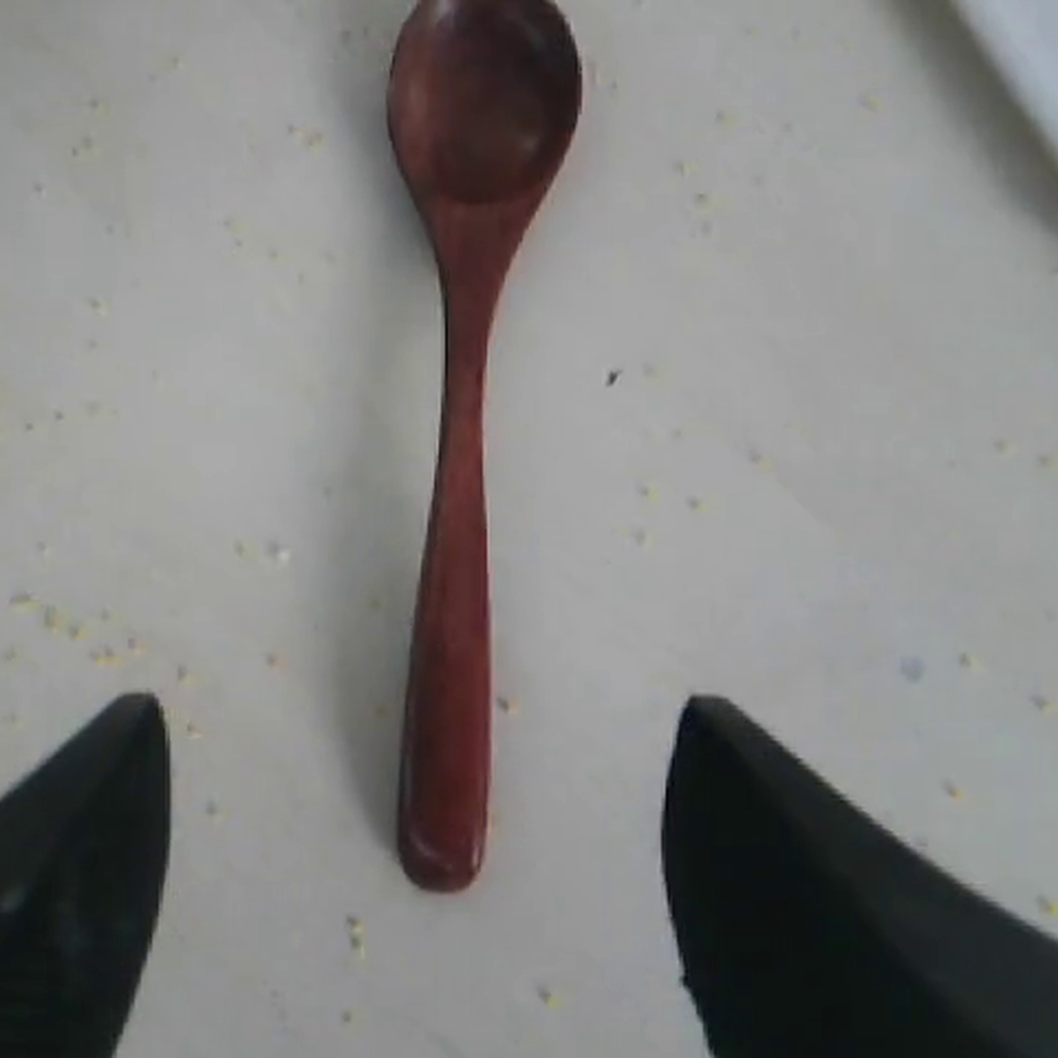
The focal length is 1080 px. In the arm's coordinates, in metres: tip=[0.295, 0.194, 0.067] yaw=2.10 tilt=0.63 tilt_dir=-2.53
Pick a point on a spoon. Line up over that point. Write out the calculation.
Spoon: pixel (486, 71)
Going straight down, the gripper lands at: (439, 776)
Error right in the image ≈ 0.007 m
Error up in the image ≈ 0.139 m
Image right, in the arm's axes = (cos(yaw), sin(yaw)) = (cos(2.10), sin(2.10)) = (-0.505, 0.863)
Image up, in the arm's axes = (-sin(yaw), cos(yaw)) = (-0.863, -0.505)
Move = error right × image right + error up × image up = 0.007 × (-0.505, 0.863) + 0.139 × (-0.863, -0.505) = (-0.123, -0.064) m
New position = tip + move = (0.295, 0.194) + (-0.123, -0.064) = (0.172, 0.130) m
Distance to move = √((-0.123)² + (-0.064)²) = 0.139 m
Lined up already (within 0.02 m)? 0.139 ≥ 0.02, so no
